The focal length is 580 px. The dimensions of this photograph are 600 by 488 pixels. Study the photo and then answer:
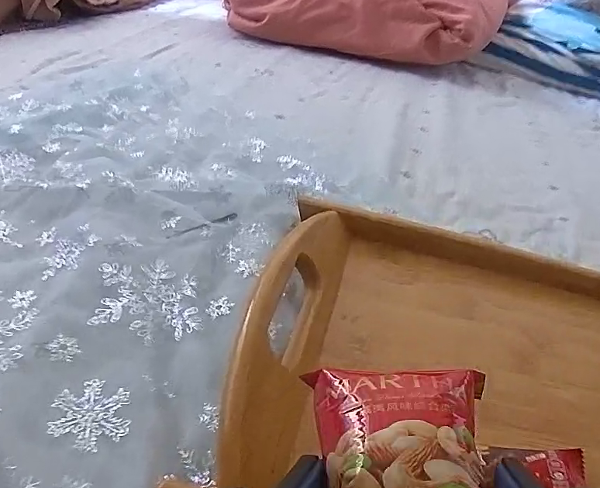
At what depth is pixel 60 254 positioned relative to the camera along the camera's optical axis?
0.339m

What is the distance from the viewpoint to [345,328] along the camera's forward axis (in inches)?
12.48

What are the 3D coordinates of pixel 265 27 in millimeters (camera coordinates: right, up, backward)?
(-71, 372, -950)

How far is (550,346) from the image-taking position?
1.064 feet

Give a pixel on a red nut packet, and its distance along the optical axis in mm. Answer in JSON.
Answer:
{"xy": [402, 437], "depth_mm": 142}

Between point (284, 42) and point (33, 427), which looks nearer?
point (33, 427)

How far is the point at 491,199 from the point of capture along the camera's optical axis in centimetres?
52.1

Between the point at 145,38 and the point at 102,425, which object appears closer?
the point at 102,425

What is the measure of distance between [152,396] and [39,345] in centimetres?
7.1

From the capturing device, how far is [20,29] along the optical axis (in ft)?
3.197

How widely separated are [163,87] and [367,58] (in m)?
0.424

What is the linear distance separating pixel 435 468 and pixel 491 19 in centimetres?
106.8

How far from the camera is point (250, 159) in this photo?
49.9 cm

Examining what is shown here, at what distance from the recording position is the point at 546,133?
0.775 m

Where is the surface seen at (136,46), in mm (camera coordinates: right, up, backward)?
(-270, 320, -872)

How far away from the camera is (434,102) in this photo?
2.603ft

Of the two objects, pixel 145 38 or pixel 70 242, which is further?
pixel 145 38

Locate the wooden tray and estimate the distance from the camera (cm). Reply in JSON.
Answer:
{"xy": [540, 337], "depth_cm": 33.0}

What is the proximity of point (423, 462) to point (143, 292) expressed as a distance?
21.7 cm
